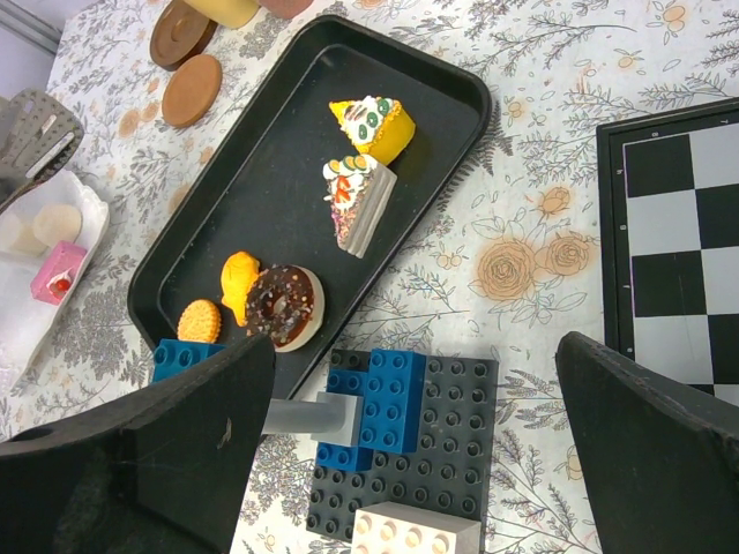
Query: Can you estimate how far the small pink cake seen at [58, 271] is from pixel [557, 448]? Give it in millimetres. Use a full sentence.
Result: The estimated distance from the small pink cake seen at [58, 271] to pixel [557, 448] is 555 millimetres.
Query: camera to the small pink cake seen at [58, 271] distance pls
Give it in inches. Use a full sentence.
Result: The camera sees the small pink cake seen at [58, 271] at a depth of 23.0 inches.
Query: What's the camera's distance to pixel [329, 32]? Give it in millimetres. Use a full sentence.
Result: The estimated depth of pixel [329, 32] from the camera is 471 millimetres.
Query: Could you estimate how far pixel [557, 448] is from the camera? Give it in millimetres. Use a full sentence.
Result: The z-distance from the camera to pixel [557, 448] is 282 millimetres.
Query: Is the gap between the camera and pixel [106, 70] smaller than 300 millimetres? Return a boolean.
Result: false
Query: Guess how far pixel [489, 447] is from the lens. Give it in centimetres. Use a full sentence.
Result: Pixel [489, 447] lies at roughly 29.8 centimetres from the camera.
